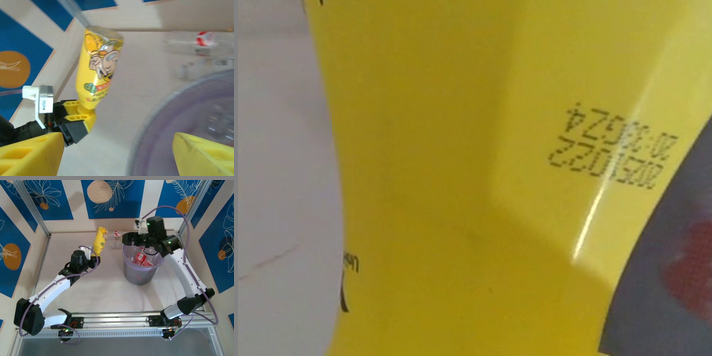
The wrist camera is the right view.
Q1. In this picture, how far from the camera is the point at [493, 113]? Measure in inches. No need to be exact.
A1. It's 2 inches away.

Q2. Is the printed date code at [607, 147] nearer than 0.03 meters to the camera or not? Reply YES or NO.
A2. NO

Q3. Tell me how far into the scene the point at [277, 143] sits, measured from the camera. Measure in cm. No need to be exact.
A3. Somewhere near 35 centimeters.

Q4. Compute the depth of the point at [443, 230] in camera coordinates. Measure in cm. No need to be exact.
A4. Somewhere near 6 centimeters.

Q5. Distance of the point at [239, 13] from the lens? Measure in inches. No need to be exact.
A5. Its depth is about 16 inches.

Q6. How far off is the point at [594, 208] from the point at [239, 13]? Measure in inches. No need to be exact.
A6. Looks like 16 inches.

